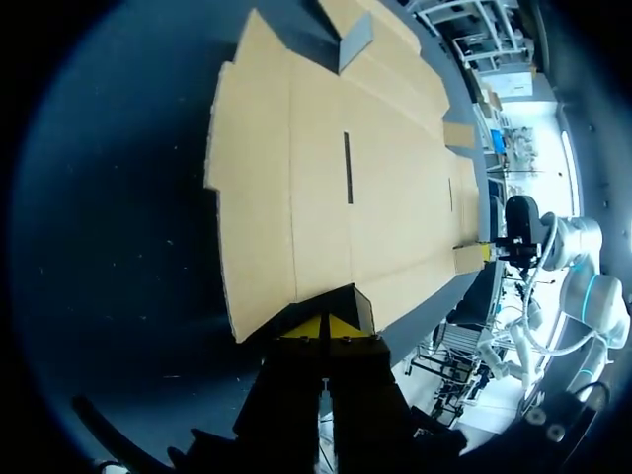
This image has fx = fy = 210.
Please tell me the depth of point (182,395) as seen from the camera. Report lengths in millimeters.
Somewhere near 60 millimeters.

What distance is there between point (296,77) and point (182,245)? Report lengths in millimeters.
Just about 103 millimeters.

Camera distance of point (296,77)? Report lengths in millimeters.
Its depth is about 87 millimeters.

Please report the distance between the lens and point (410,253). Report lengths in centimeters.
Looks like 16.7 centimeters.

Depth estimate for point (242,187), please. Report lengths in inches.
The depth is 2.9 inches.

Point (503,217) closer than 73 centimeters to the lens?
No.

